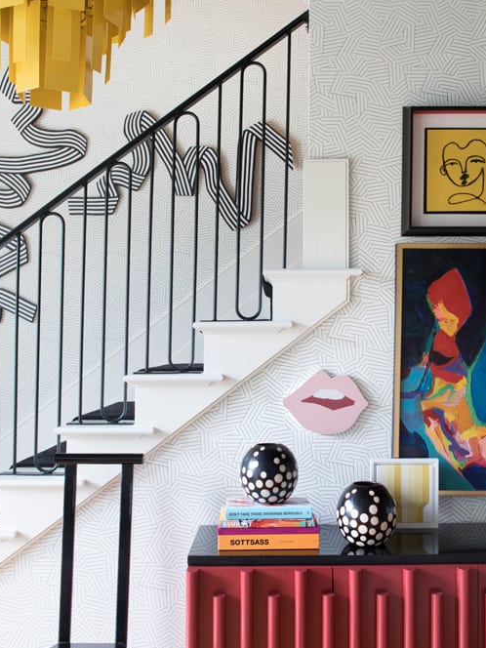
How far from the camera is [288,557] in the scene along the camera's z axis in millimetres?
2506

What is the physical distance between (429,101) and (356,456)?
51.7 inches

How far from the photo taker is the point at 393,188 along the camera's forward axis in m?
3.06

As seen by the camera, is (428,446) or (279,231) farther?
(279,231)

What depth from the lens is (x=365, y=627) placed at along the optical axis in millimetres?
2478

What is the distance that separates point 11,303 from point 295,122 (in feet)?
5.67

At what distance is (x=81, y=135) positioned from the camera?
4.41 metres

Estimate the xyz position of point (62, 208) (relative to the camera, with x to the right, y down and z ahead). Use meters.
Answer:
(-0.91, -0.58, 4.34)

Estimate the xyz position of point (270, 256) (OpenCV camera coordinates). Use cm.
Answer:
(14, -35, 435)

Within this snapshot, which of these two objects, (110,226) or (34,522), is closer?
(34,522)

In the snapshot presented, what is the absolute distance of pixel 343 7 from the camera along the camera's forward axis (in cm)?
310

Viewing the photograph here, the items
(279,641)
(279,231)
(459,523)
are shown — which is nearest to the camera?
(279,641)

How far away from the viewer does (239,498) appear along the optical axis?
302 cm

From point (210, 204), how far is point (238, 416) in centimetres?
160

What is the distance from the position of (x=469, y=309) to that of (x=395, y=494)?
715 millimetres

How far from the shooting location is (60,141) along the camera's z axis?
14.4 feet

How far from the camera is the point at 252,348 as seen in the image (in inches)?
119

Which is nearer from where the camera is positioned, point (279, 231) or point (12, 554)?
point (12, 554)

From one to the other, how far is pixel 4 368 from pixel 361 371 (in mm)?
2112

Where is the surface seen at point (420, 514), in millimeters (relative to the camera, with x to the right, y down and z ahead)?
(623, 670, 2878)

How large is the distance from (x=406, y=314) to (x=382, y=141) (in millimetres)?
637

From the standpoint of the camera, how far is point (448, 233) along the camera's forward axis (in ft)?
9.88

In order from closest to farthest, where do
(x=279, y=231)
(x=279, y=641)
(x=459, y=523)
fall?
(x=279, y=641)
(x=459, y=523)
(x=279, y=231)
